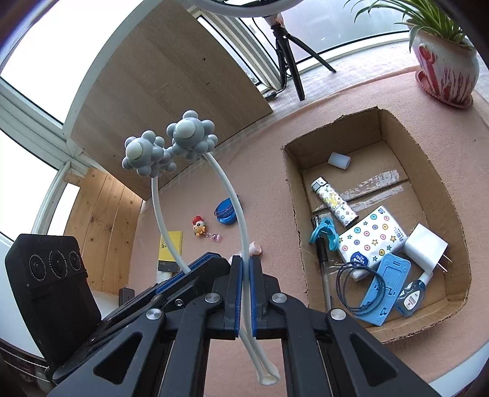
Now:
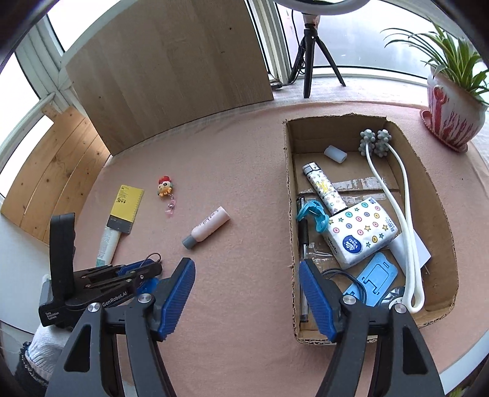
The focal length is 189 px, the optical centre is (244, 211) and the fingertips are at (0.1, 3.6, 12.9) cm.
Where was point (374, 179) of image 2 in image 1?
[382, 176]
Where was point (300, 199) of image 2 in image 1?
[314, 218]
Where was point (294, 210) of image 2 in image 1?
[306, 235]
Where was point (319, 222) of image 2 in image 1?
[331, 241]
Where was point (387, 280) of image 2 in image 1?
[400, 278]
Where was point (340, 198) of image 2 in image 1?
[349, 208]
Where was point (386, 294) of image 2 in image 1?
[400, 292]
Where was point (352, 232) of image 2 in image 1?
[359, 248]
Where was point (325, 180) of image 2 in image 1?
[333, 194]
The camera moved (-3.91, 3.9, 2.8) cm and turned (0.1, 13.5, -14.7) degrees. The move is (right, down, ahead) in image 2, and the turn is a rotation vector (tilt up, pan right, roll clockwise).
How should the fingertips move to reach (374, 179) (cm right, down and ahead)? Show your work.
Same point in image 1: (382, 176)
Lens distortion: significant, but it mostly cancels in the depth
Without the rotation = (382, 176) rotated by (-0.1, -13.5, 14.7) degrees = (327, 207)
Shift in x = 327 − 374 = -47 px
Pixels from centre = 327 − 244 = 83 px
Depth = (focal length × move right − pixels from centre × move ahead) ÷ shift = (189 × (-3.91) − 83 × 2.8) ÷ (-47) = (-738.99 − 232.4) ÷ (-47) = -971.39 ÷ (-47) = 20.7 cm
Right of the camera ≈ 17.4 cm
Down from the camera ≈ -4.3 cm
From the fingertips = (right, down, depth) − fingertips = (17.4, -4.3, 20.7) − (0.1, 3.6, 12.9) = (17.3, -7.9, 7.8) cm
If I closed now, would that point be between the fingertips? no
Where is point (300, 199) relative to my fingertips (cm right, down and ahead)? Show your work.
Same point in image 1: (314, 218)
Lens distortion: small
Without the rotation = (314, 218) rotated by (-0.1, -13.5, 14.7) degrees = (263, 229)
Shift in x = 263 − 300 = -37 px
Pixels from centre = 263 − 244 = 19 px
Depth = (focal length × move right − pixels from centre × move ahead) ÷ shift = (189 × (-3.91) − 19 × 2.8) ÷ (-37) = (-738.99 − 53.2) ÷ (-37) = -792.19 ÷ (-37) = 21.4 cm
Right of the camera ≈ 6.5 cm
Down from the camera ≈ -1.4 cm
From the fingertips = (right, down, depth) − fingertips = (6.5, -1.4, 21.4) − (0.1, 3.6, 12.9) = (6.4, -5.0, 8.5) cm
If I closed now, would that point be between the fingertips? no
